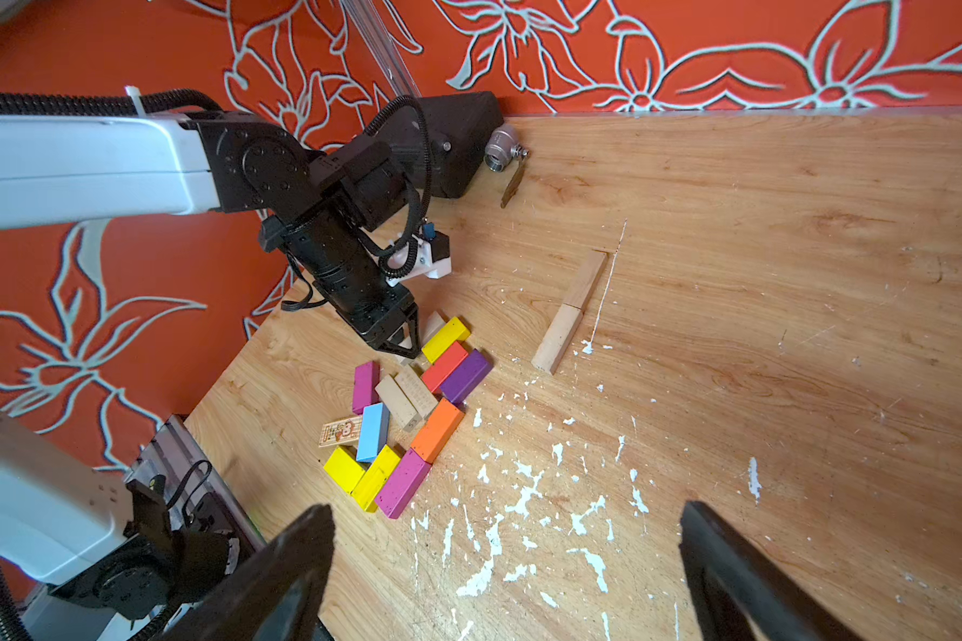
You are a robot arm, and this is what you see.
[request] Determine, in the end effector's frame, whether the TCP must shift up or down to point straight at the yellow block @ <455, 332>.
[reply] down
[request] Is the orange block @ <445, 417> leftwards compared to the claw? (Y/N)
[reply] Y
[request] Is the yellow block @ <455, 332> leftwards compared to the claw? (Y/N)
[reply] Y
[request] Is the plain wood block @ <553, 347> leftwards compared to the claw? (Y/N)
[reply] N
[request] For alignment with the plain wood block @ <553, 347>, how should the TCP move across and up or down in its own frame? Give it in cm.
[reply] 4.7 right / 11.8 down
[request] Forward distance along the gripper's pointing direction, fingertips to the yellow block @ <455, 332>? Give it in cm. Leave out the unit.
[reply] 33.7
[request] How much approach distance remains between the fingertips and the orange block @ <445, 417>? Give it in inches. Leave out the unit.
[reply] 9.8
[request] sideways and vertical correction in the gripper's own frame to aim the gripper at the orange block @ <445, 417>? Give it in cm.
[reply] 7.2 left / 18.4 down
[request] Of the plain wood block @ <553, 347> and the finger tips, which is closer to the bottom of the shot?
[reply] the finger tips
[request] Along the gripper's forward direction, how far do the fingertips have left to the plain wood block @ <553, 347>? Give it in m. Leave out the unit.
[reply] 0.280
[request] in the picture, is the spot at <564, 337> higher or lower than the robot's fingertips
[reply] higher
